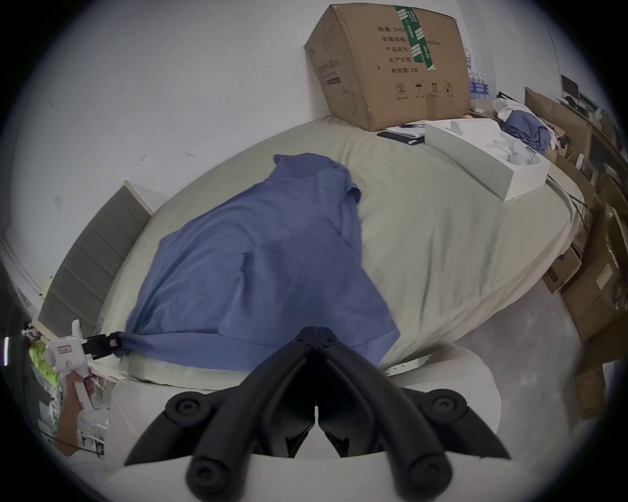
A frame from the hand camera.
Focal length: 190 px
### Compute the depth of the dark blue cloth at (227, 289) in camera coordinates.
About 28 cm

